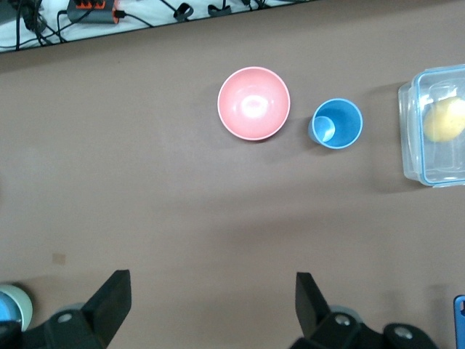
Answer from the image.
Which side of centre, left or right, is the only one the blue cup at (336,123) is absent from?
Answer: Left
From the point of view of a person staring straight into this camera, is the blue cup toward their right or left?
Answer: Left
